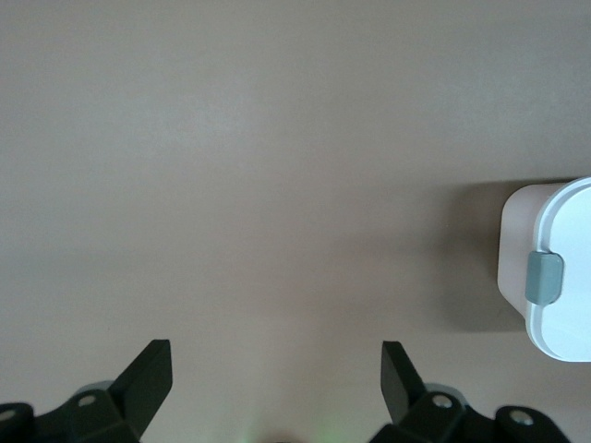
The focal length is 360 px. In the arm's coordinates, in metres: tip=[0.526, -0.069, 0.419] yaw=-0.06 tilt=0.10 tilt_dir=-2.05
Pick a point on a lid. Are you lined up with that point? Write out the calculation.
Lid: pixel (559, 265)
Where the gripper would land: (302, 216)
Offset right in the picture ≈ 0.307 m
Offset up in the picture ≈ -0.038 m
Picture right, in the arm's axes = (cos(yaw), sin(yaw)) = (cos(-0.06), sin(-0.06)) = (0.998, -0.060)
Picture up, in the arm's axes = (-sin(yaw), cos(yaw)) = (0.060, 0.998)
Move = offset right × picture right + offset up × picture up = 0.307 × (0.998, -0.060) + (-0.038) × (0.060, 0.998) = (0.304, -0.056) m
Goal = tip + move = (0.526, -0.069) + (0.304, -0.056) = (0.830, -0.125) m
Distance to move = √(0.304² + (-0.056)²) = 0.309 m
Lined up (within 0.02 m)? 0.309 ≥ 0.02, so no
